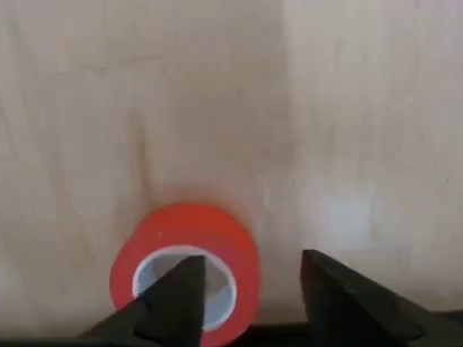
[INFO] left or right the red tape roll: Left
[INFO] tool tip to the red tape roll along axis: 3 cm
